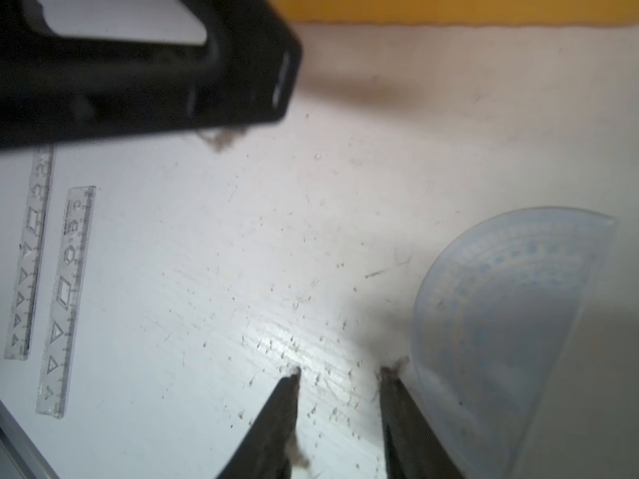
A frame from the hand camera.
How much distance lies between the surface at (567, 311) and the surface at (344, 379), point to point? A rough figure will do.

about 10cm

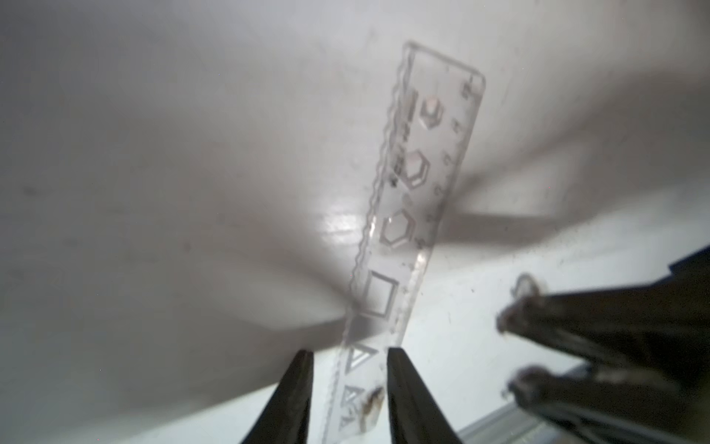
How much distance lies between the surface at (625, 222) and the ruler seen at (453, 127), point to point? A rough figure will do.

about 18cm

